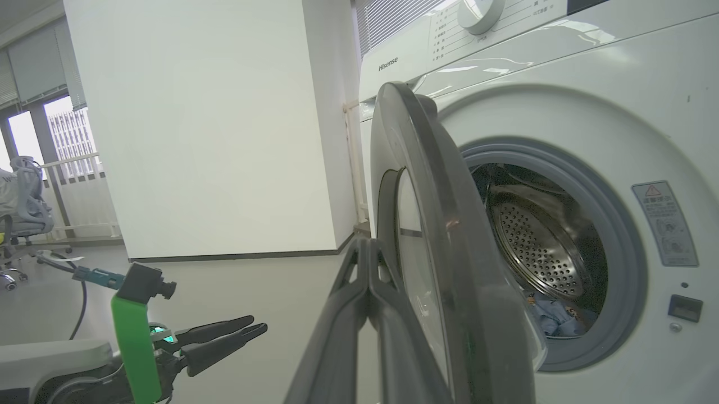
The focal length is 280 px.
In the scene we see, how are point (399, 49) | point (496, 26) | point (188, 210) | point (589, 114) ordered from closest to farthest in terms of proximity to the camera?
point (589, 114), point (496, 26), point (399, 49), point (188, 210)

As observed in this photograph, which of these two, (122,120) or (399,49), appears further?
(122,120)

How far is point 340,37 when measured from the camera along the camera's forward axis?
1821 mm

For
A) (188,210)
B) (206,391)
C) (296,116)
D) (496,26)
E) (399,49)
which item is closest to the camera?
(496,26)

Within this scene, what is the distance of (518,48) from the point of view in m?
0.296

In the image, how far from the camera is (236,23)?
152.9cm

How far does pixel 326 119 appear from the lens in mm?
1669

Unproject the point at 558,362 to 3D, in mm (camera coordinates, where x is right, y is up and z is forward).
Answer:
(253, -207, 337)

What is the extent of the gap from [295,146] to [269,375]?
3.969 feet

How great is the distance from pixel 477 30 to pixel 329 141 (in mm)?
1413

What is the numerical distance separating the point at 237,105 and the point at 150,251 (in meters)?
1.314

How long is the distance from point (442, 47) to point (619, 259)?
32.7 centimetres

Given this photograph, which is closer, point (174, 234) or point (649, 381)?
point (649, 381)

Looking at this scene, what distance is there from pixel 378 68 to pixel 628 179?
1.315ft

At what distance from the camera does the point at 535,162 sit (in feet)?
0.955

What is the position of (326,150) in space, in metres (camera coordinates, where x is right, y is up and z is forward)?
(-0.195, 0.299, 1.667)

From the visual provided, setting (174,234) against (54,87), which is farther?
(54,87)

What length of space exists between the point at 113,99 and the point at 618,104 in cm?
249.2

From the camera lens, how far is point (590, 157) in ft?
0.854

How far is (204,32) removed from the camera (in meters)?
1.572

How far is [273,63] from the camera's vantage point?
5.105ft

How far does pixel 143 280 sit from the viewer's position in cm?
25.1

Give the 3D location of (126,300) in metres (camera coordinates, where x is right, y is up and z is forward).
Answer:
(-0.208, -0.091, 0.241)
